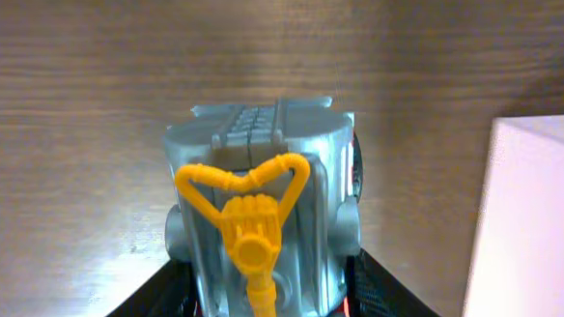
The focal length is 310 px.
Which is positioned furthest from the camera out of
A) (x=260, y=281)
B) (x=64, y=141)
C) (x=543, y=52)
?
(x=64, y=141)

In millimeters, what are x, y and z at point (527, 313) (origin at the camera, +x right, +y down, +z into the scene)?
(118, 75, 154)

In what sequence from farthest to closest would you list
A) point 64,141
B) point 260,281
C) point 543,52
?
point 64,141 > point 543,52 > point 260,281

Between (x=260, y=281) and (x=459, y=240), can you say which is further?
(x=459, y=240)

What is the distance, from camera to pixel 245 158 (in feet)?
0.23

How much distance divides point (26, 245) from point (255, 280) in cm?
22.5

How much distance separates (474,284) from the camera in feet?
0.65

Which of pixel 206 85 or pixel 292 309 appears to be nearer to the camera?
pixel 292 309

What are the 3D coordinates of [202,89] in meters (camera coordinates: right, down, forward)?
(-0.045, -0.039, 0.174)

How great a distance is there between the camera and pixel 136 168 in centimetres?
19.0

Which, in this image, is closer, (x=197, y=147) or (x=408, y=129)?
(x=197, y=147)

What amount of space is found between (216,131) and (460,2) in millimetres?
153

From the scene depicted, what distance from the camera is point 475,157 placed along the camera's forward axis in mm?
183

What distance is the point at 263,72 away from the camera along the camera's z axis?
0.17 meters

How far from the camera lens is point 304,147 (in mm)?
70

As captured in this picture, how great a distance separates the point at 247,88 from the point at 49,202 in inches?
5.95

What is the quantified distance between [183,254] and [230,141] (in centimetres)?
3.1

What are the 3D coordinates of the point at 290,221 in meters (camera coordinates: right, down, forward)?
(0.002, 0.014, 0.072)

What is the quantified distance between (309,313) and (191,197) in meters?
0.04

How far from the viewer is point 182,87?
0.571 feet

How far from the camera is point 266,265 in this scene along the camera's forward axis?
0.214 ft

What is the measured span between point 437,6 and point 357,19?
40 millimetres

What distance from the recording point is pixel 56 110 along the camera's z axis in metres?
0.18
